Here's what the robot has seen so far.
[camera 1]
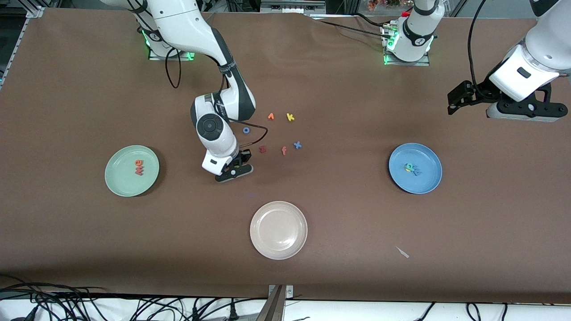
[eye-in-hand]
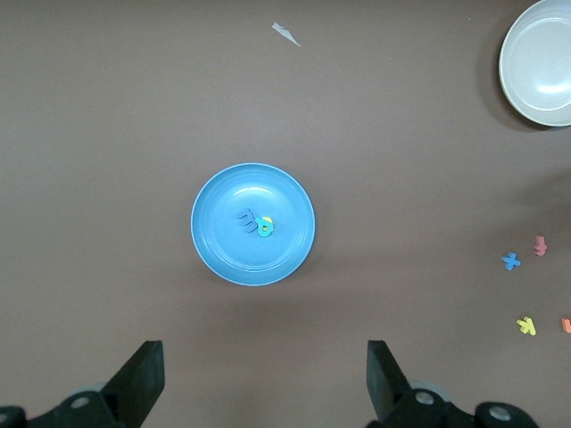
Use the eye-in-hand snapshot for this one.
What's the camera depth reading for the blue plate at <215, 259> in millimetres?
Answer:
561
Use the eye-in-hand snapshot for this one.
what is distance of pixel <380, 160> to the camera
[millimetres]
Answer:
570
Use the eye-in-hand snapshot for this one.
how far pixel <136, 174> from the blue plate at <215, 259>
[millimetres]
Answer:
188
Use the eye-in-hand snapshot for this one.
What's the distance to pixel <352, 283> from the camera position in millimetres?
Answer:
587
